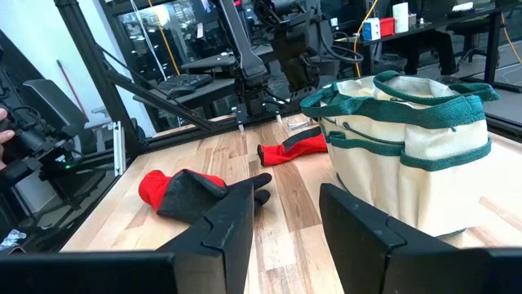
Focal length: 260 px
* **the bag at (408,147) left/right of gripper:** right
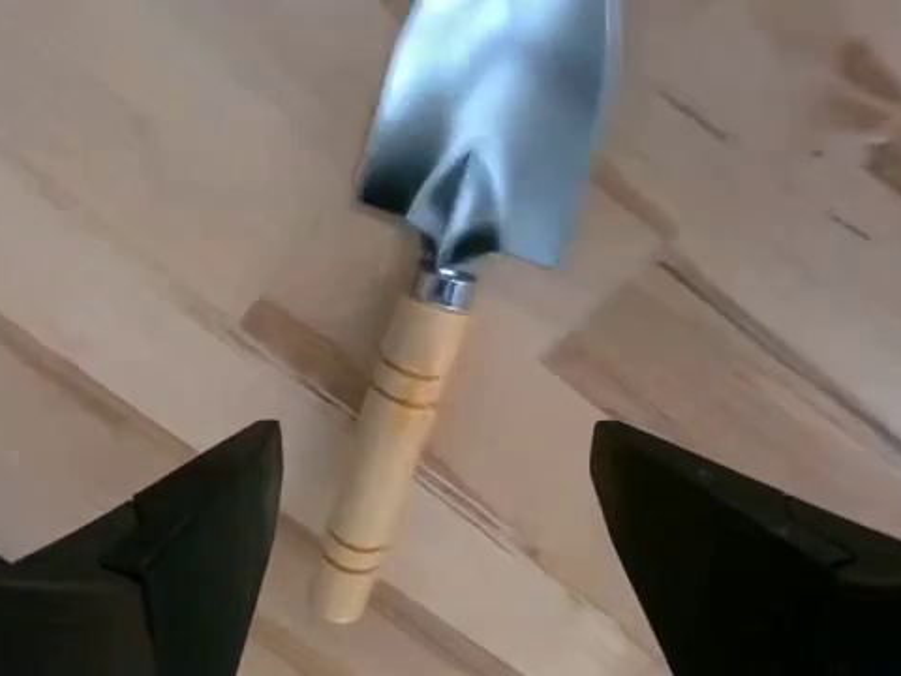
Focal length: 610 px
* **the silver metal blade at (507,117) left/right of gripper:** right
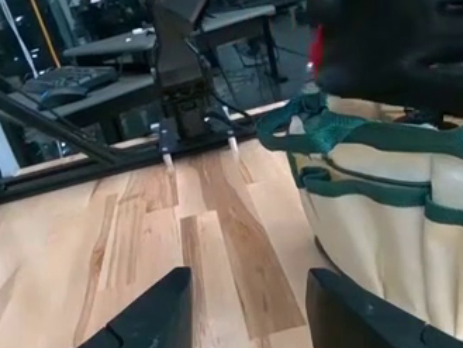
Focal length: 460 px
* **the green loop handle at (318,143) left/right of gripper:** right
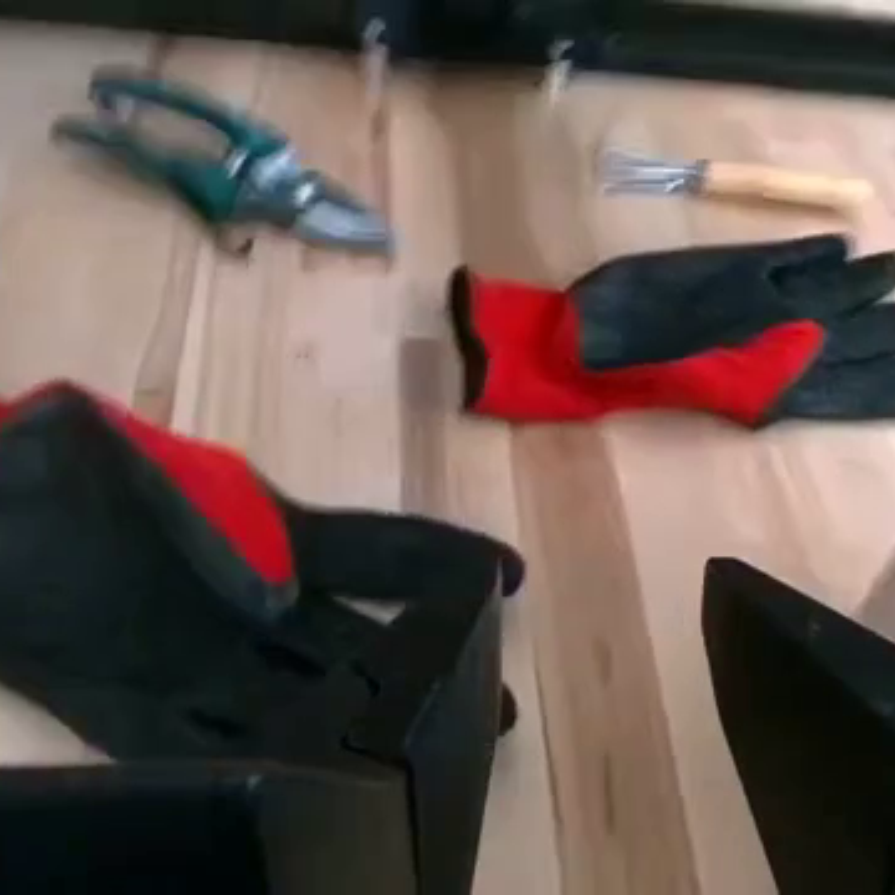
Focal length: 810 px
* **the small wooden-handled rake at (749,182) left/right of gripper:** right
